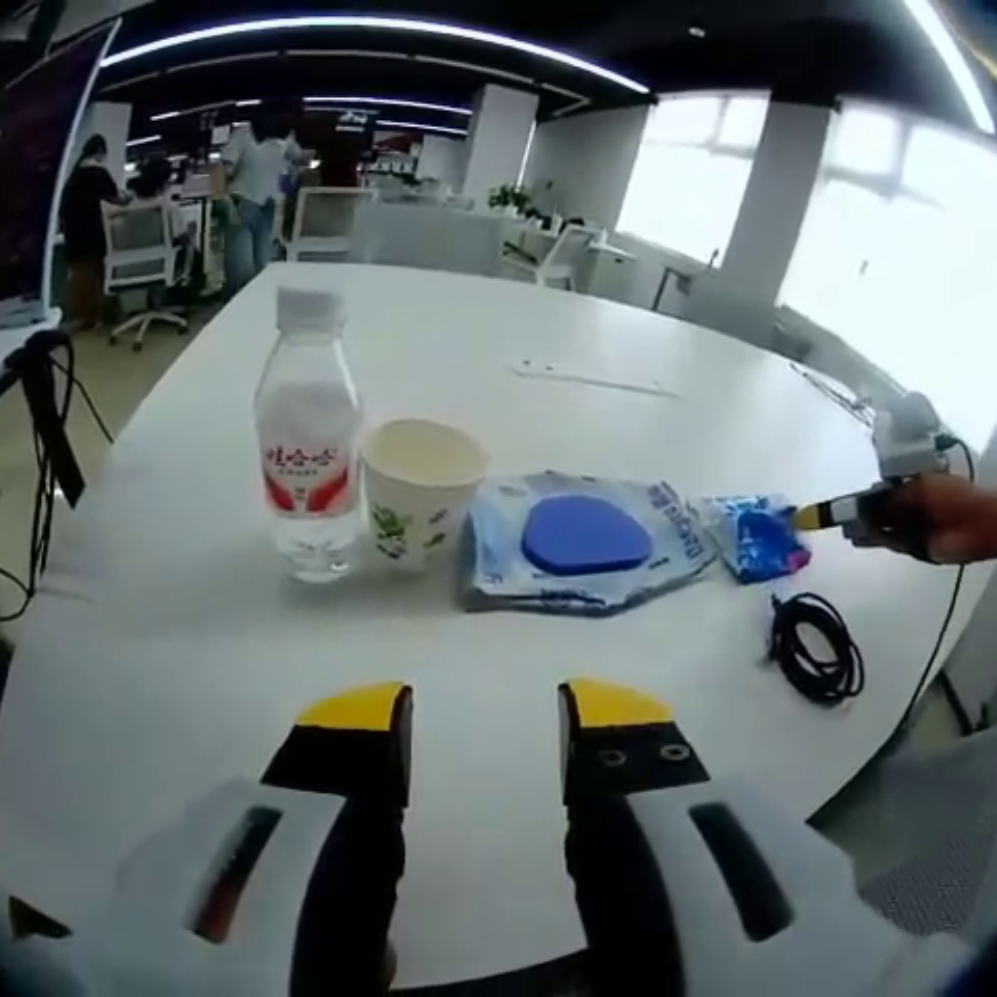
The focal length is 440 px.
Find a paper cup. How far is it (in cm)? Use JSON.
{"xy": [424, 468], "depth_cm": 26.1}
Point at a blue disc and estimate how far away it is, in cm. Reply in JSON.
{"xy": [578, 534], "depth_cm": 32.5}
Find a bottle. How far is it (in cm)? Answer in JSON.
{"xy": [310, 410], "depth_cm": 18.5}
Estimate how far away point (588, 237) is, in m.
2.333
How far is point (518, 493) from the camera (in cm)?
34.8
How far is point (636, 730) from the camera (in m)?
0.084
